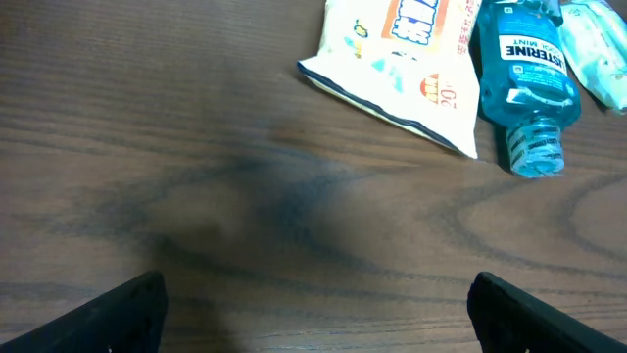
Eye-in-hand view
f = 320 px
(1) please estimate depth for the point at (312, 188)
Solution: roughly 7.7 inches
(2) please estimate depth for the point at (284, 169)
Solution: roughly 7.7 inches
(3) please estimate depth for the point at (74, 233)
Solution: roughly 6.3 inches
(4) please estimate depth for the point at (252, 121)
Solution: roughly 8.0 inches
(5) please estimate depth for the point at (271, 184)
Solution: roughly 7.5 inches
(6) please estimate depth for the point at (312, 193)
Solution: roughly 7.7 inches
